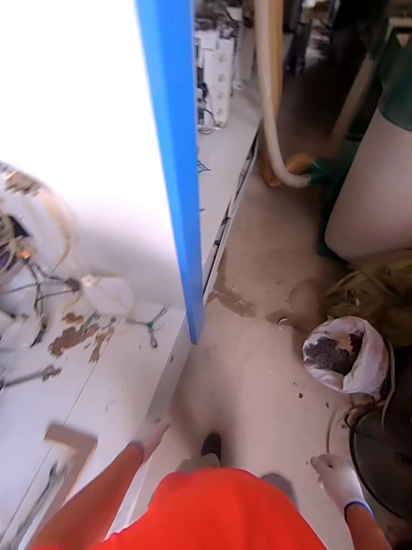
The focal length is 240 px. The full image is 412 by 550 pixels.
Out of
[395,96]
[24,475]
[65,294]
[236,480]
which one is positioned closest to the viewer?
[236,480]

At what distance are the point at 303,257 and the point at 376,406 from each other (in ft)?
3.739

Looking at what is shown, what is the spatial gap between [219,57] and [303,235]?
1.521 metres

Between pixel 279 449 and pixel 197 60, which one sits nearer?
pixel 279 449

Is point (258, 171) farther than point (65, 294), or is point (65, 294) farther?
point (258, 171)

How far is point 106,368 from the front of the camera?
95.5cm

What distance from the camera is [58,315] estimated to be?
1050 millimetres

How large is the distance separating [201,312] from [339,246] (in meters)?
1.295

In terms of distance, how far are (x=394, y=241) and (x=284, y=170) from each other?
107.2 centimetres

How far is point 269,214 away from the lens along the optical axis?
2394 millimetres

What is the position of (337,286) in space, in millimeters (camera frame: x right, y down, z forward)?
(925, 82, 1712)

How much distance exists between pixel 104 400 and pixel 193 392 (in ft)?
2.173

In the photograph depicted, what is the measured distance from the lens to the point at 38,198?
2.244 feet

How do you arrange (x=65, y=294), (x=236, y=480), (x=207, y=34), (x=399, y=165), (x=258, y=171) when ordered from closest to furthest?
(x=236, y=480) → (x=65, y=294) → (x=399, y=165) → (x=207, y=34) → (x=258, y=171)

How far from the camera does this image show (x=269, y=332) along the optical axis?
64.50 inches

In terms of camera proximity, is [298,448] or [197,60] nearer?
[298,448]

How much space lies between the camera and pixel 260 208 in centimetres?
239.5

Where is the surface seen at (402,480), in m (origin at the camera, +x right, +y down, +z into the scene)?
(0.934, 0.972, 1.151)

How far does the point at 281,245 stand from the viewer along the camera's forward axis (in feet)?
7.234

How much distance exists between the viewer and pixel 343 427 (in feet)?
4.371

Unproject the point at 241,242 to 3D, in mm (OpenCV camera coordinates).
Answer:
(318, -291, 2193)

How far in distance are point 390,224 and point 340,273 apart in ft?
1.471

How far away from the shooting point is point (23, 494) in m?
0.742
